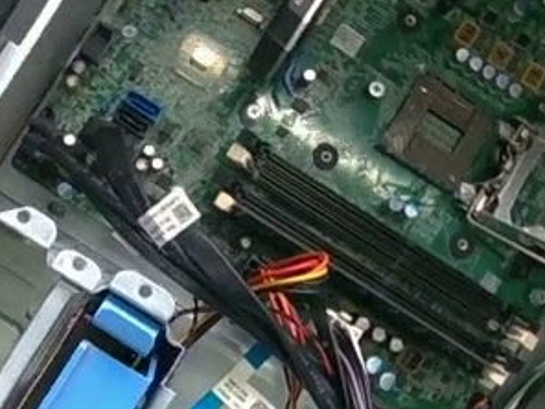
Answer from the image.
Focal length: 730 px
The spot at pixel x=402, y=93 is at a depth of 0.35 m.
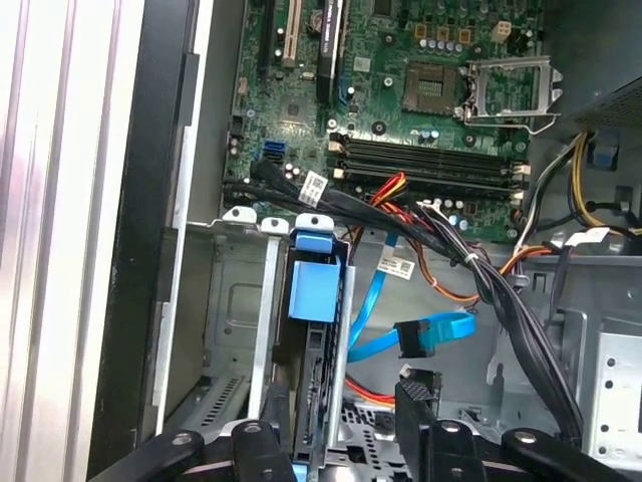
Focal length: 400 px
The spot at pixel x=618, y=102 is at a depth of 0.26 m.
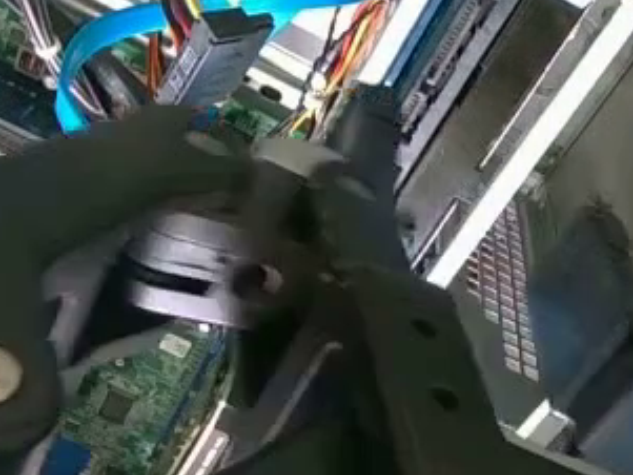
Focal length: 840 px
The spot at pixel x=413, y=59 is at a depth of 0.18 m.
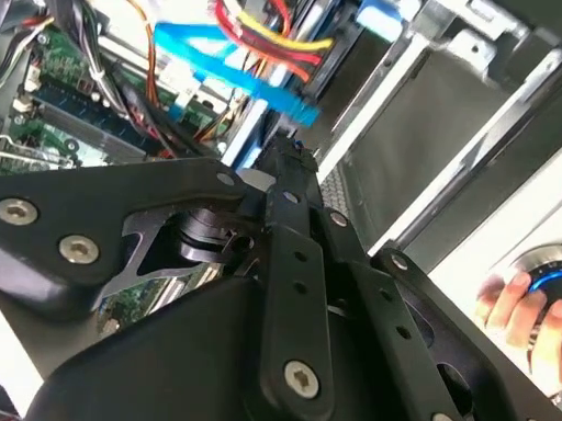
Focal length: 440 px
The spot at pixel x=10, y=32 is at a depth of 0.30 m.
